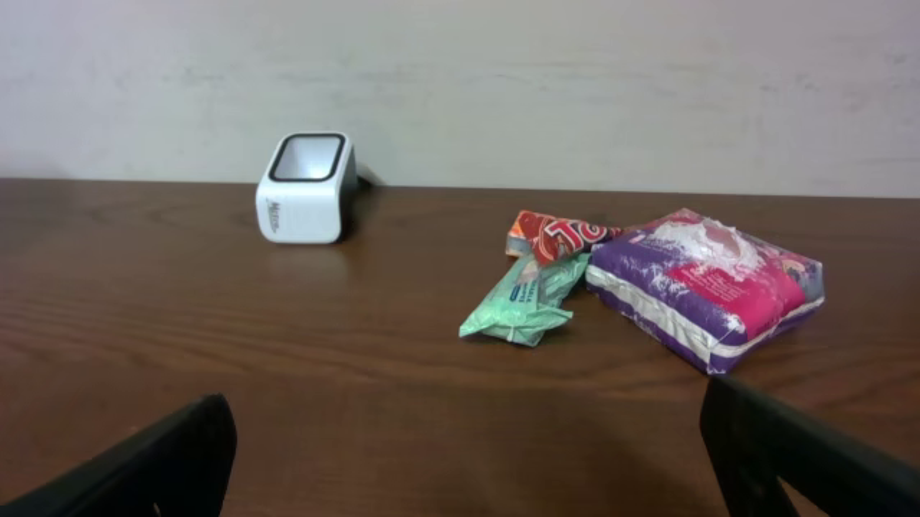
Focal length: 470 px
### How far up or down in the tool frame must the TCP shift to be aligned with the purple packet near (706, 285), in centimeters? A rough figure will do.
Move 8 centimeters down.

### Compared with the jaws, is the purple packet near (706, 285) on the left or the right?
Looks like right.

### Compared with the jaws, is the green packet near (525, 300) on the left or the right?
Looks like right.

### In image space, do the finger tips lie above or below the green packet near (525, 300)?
In the image, the finger tips are below the green packet near (525, 300).

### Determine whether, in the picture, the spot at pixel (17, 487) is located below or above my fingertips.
The spot at pixel (17, 487) appears below the fingertips in the picture.

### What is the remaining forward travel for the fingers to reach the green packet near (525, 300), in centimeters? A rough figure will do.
Around 23 centimeters to go.

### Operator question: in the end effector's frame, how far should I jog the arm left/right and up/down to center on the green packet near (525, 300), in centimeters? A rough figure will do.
Move the gripper 5 centimeters right and 10 centimeters down.

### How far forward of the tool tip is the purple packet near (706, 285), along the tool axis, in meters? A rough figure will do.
Close to 0.22 meters.

